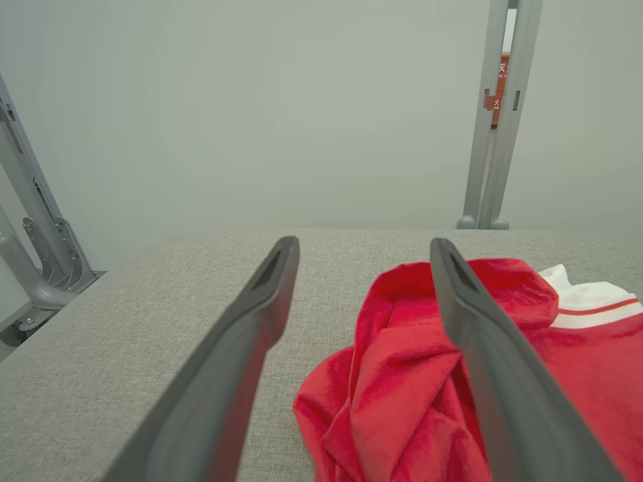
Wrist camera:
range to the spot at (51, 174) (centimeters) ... 80.4
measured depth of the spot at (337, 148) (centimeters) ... 66.0
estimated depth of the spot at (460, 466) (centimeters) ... 12.7
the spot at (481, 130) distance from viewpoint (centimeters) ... 59.2
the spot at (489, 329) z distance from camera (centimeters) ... 7.0
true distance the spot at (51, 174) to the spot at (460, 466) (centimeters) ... 99.6
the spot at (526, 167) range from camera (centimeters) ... 60.3
